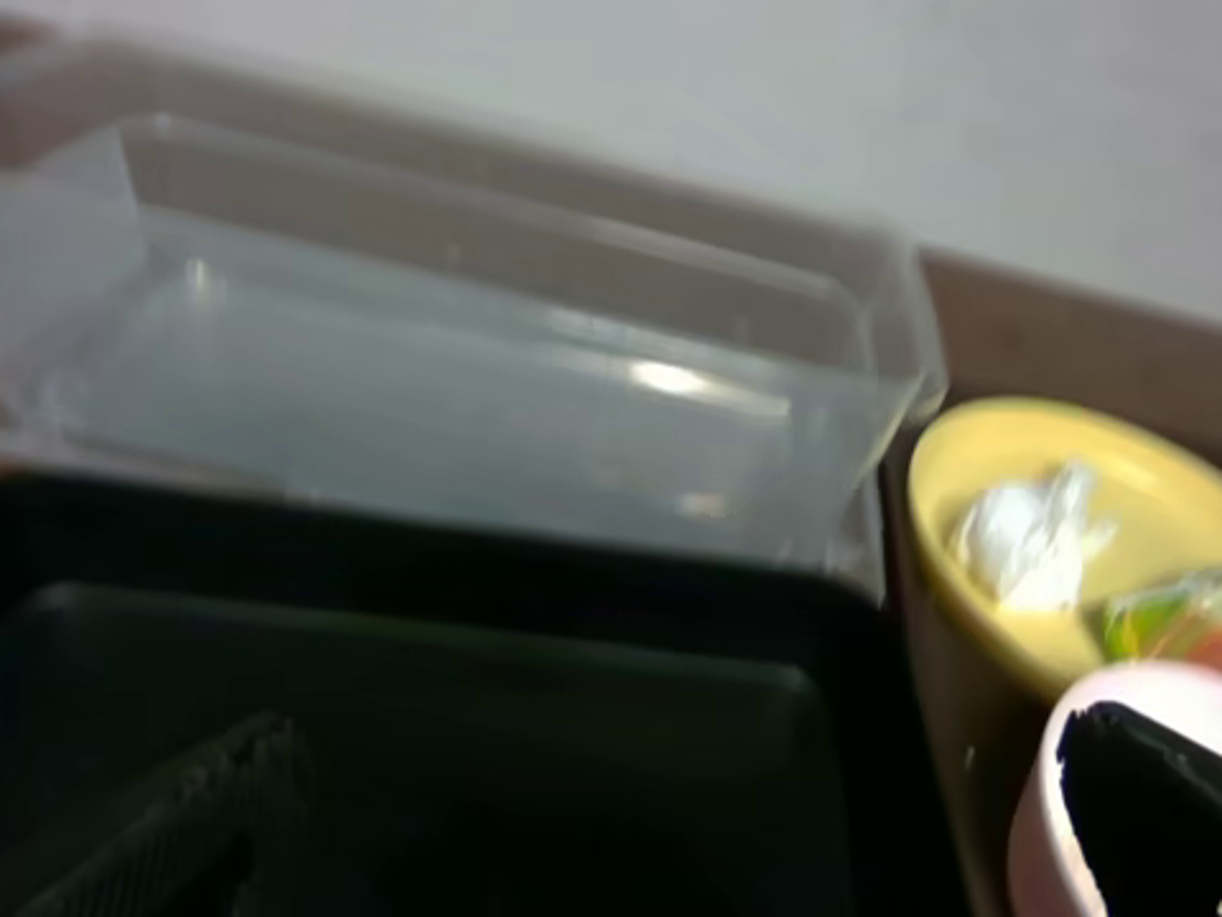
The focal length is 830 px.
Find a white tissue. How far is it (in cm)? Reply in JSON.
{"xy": [1034, 538], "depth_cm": 31.3}
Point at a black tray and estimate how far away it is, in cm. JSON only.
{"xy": [614, 737], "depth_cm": 24.3}
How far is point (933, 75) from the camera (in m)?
0.503
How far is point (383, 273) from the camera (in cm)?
22.9
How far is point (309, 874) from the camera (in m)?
0.197
